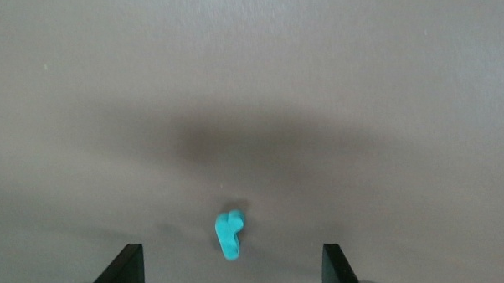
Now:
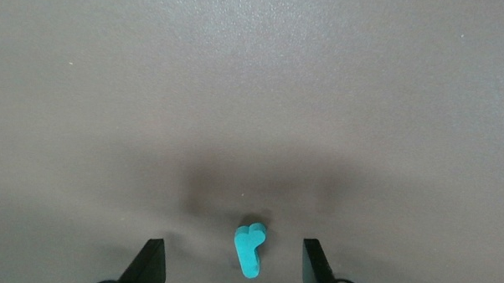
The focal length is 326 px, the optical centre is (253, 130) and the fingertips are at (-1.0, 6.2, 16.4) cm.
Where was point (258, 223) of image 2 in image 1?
[237, 209]
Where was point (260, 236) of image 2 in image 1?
[239, 223]
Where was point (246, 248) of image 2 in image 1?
[226, 234]
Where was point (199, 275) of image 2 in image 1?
[182, 256]
